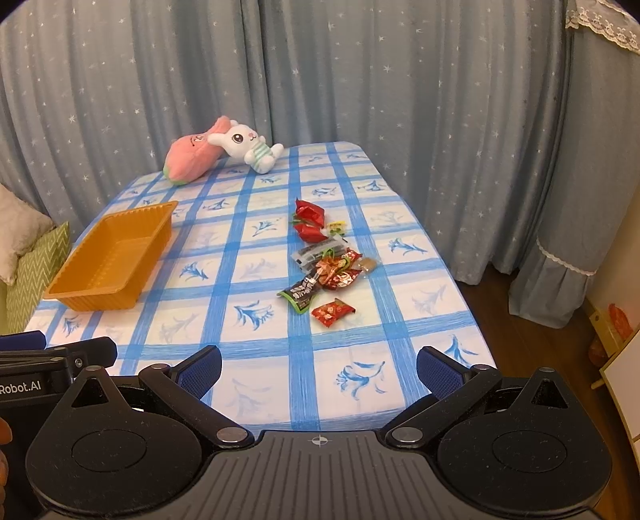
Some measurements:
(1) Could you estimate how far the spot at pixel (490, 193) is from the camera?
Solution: 1082 mm.
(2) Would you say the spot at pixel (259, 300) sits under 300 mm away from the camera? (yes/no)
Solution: No.
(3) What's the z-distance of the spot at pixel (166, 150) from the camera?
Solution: 911 mm.
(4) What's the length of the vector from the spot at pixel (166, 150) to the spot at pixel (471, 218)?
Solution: 1276 mm.
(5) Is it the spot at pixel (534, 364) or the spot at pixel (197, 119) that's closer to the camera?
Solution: The spot at pixel (197, 119).
